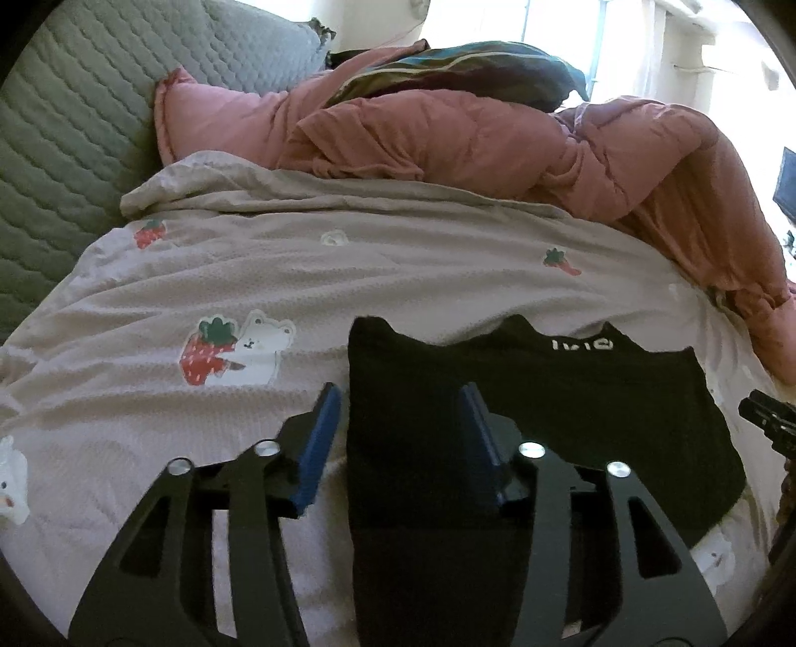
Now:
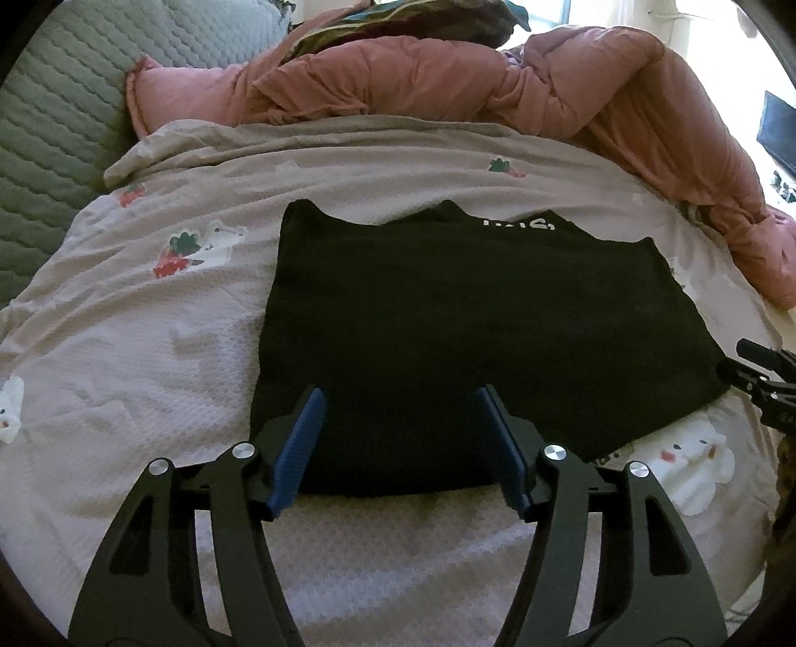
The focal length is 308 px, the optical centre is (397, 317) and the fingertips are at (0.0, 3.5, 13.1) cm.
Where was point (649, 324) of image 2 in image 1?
[688, 456]
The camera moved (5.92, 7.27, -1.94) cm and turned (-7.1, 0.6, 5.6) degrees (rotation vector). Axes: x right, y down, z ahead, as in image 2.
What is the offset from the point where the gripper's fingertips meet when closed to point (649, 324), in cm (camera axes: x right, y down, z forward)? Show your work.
Match in image 1: (688, 456)
Lens distortion: too large to triangulate
Depth by eye: about 18.9 cm
Right of the camera: about 20.7 cm
Down from the camera: about 0.5 cm
From the fingertips = (right, down, depth) - fingertips = (20.7, 0.5, 18.9) - (0.0, 3.5, 13.1) = (20.7, -3.0, 5.8) cm
Between the fingers? no
